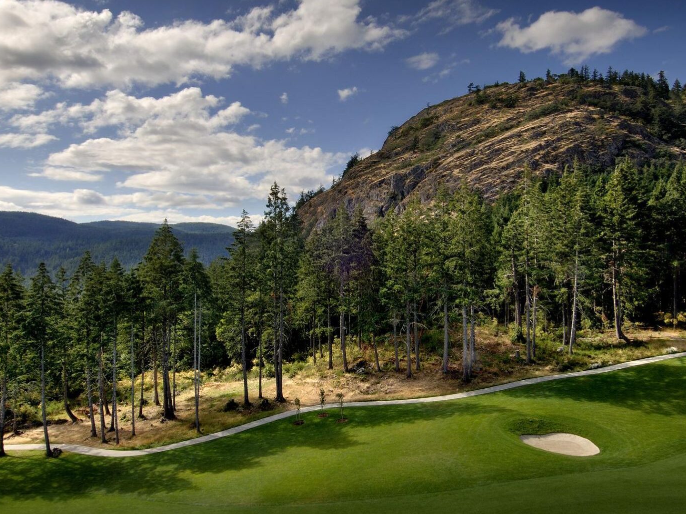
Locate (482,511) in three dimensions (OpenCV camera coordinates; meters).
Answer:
(4.96, 9.05, 15.06)

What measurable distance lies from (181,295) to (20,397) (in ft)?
63.8

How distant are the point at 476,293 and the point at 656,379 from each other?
13540 millimetres

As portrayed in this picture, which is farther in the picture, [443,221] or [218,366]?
[218,366]

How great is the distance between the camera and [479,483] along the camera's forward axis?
17.7 m

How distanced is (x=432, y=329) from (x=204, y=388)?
26507 mm

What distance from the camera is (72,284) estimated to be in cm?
3185

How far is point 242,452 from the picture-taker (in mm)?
26023

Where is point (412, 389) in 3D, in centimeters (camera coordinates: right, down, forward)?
(590, 1128, 3584)

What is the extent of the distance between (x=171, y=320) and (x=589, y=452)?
30706 mm

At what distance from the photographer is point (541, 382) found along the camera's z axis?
33.6 metres

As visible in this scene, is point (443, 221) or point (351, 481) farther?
point (443, 221)

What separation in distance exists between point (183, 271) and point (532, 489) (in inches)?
1071

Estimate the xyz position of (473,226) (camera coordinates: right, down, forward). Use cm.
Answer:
(1083, -252, 3527)

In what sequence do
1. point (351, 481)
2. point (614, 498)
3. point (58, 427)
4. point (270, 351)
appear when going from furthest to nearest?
point (270, 351) > point (58, 427) > point (351, 481) > point (614, 498)

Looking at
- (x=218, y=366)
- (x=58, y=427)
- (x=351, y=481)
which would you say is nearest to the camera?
(x=351, y=481)

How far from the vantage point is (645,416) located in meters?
24.7

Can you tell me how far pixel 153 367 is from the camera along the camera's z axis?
4663 cm

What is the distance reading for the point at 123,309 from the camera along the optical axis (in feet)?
105

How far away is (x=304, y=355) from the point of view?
5510 centimetres

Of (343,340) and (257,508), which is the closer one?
(257,508)

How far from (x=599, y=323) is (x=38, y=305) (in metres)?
53.0

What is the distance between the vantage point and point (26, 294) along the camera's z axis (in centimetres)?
3031
